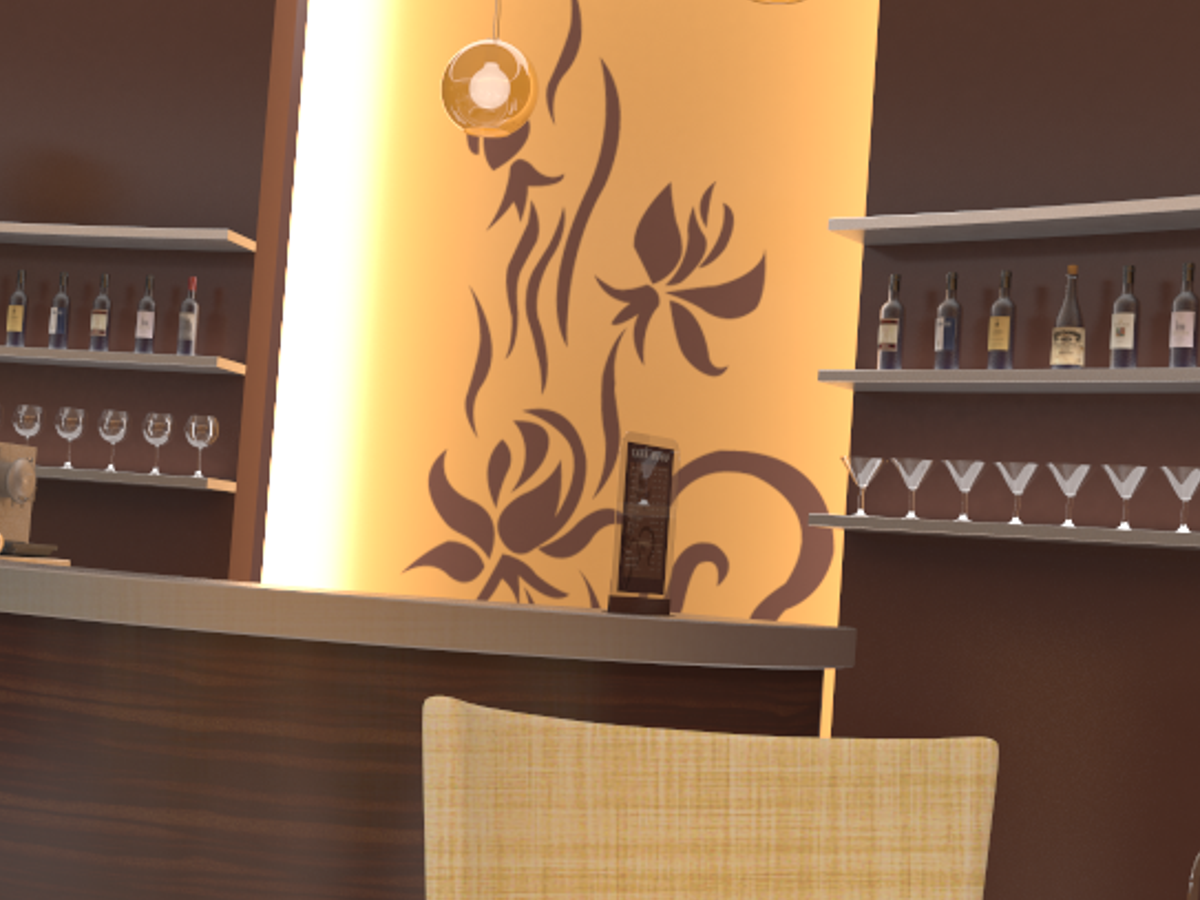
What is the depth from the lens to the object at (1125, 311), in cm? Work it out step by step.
Edge pixels: (1127, 265), (1122, 368)
Actual size across the view ≈ 27.8 cm
Apparent size = sqrt((1127 - 1122)^2 + (368 - 265)^2) = 103 px
Focal length ≈ 1960 px
Distance = focal length * actual size / apparent size = 1960 * 27.8 / 103 = 529.0 cm
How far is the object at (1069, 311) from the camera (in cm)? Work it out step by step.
Edge pixels: (1068, 265), (1068, 369)
Actual size across the view ≈ 28.4 cm
Apparent size = 369 - 265 = 104 px
Distance = focal length * actual size / apparent size = 1960 * 28.4 / 104 = 535.2 cm
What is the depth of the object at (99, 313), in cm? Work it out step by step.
Edge pixels: (102, 275), (98, 352)
Actual size across the view ≈ 27.8 cm
Apparent size = sqrt((102 - 98)^2 + (352 - 275)^2) = 77 px
Distance = focal length * actual size / apparent size = 1960 * 27.8 / 77 = 707.6 cm
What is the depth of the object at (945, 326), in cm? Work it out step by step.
Edge pixels: (950, 271), (946, 370)
Actual size across the view ≈ 28.4 cm
Apparent size = sqrt((950 - 946)^2 + (370 - 271)^2) = 99 px
Distance = focal length * actual size / apparent size = 1960 * 28.4 / 99 = 562.3 cm
